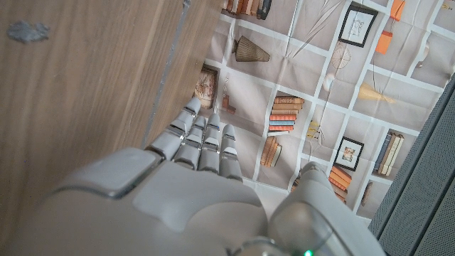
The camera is 6 in above the tabletop.
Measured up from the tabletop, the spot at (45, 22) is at 0 in.
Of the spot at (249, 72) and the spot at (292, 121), the spot at (292, 121) is higher.
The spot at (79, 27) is 0 in above the tabletop.
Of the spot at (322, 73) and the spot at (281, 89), the spot at (281, 89) is lower.
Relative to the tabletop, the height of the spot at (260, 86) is 8 in.
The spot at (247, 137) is 9 in above the tabletop.
